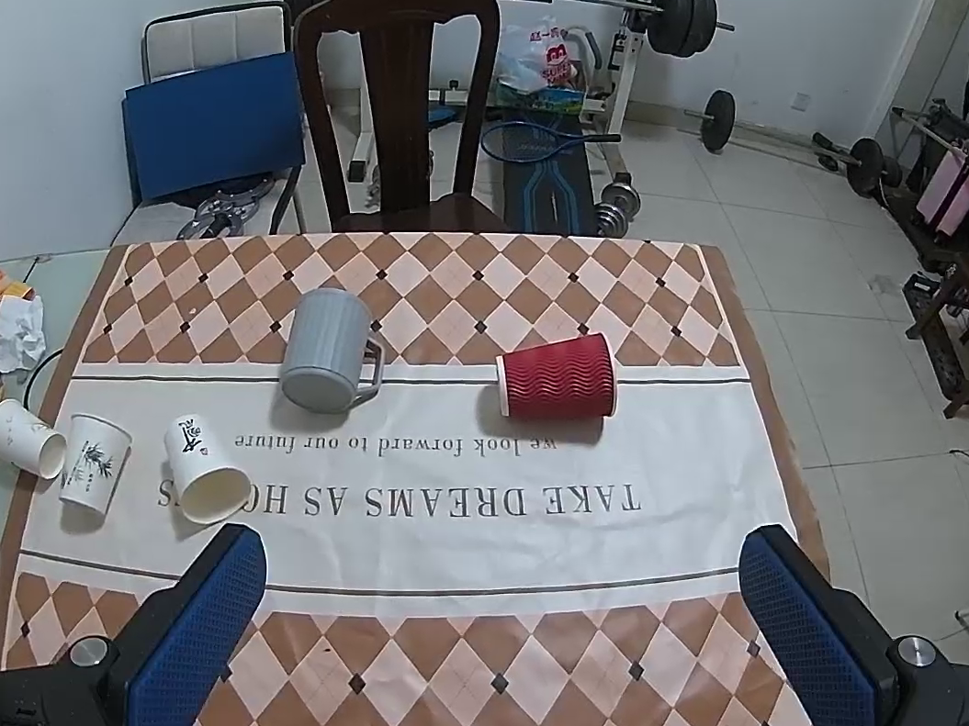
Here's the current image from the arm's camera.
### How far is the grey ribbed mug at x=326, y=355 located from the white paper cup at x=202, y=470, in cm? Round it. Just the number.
16

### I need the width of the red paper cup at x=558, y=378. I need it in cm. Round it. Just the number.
8

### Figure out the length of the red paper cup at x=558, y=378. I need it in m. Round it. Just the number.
0.11

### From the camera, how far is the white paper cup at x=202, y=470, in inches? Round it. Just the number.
18

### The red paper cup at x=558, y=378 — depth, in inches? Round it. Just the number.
22

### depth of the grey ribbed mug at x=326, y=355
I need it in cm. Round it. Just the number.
54

